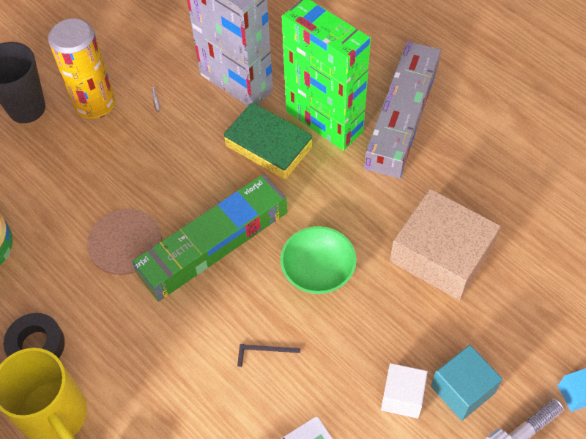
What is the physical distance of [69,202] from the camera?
1.054m

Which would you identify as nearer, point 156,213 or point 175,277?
point 175,277

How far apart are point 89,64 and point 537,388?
0.620 meters

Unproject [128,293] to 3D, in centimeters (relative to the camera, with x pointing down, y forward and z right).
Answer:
(8.3, 99.2, -18.5)

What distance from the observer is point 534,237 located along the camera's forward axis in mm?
1016

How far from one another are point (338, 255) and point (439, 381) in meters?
0.190

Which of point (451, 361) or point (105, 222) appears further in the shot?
point (105, 222)

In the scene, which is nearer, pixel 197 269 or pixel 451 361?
pixel 451 361

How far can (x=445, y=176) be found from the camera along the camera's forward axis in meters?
1.061

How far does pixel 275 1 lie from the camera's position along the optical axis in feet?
3.976

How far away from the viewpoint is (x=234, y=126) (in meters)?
1.073

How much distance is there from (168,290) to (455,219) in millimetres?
328

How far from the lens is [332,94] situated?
100.7cm

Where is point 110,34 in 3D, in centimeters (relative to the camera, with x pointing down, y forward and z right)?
(-25.1, 118.8, -24.6)

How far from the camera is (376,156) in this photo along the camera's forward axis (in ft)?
3.404

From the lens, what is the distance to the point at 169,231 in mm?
1031
